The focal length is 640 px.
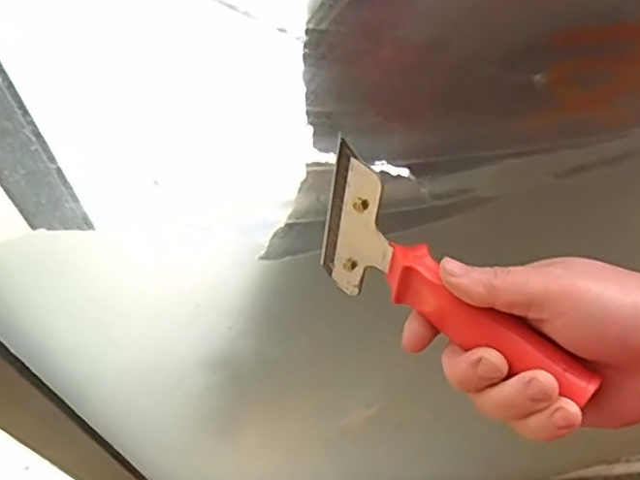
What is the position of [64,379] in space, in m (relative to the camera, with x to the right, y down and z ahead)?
(-0.221, 0.121, 0.567)

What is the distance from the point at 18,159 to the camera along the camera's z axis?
1.057 metres

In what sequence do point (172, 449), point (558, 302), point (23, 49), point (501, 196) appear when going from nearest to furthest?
point (558, 302), point (501, 196), point (172, 449), point (23, 49)

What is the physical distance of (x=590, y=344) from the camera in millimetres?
280

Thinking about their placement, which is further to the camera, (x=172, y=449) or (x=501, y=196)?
(x=172, y=449)

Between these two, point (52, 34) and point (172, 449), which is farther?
point (52, 34)

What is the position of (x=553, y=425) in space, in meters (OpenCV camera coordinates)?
(0.101, 0.081, 0.275)

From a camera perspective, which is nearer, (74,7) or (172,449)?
(172,449)

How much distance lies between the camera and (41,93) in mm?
1263

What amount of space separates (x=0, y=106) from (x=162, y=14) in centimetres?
40.9

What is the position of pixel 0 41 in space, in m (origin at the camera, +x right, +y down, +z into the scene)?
(-0.586, -0.365, 1.214)

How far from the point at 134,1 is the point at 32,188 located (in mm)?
430

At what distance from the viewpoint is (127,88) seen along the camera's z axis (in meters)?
1.318

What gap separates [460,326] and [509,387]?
0.039 metres

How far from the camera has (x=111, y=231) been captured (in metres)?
1.348

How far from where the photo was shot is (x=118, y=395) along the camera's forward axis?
611 millimetres

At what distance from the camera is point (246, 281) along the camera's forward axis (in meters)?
0.495

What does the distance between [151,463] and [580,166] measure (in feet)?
2.144

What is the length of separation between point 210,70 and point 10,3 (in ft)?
1.237

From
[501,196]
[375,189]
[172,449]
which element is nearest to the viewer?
[375,189]

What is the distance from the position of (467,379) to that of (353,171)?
11.4 cm

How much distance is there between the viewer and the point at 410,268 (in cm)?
31.7

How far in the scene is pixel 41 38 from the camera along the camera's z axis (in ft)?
4.097
